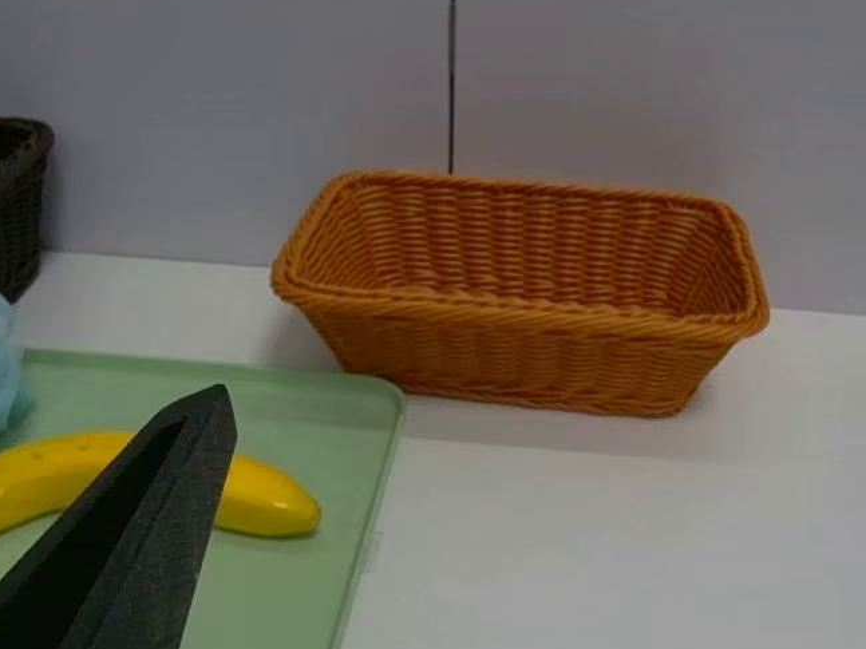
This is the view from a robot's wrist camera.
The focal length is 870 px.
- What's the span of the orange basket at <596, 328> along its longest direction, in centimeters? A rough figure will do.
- Around 28 centimeters, longest side.
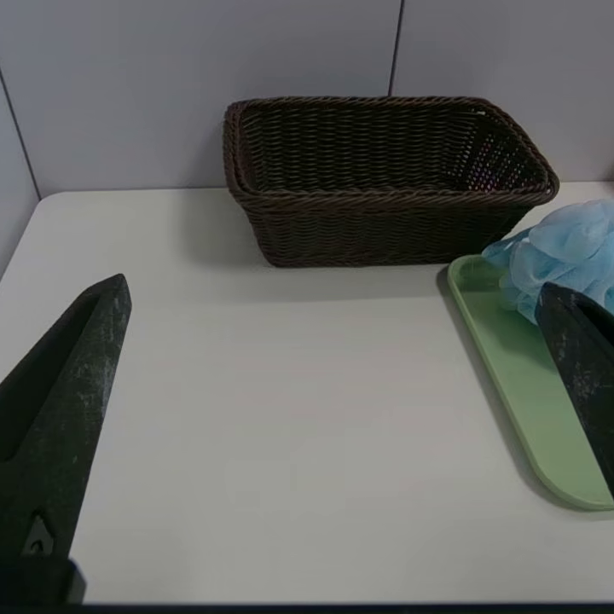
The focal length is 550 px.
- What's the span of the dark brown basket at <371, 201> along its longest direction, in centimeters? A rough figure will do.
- Around 29 centimeters, longest side.
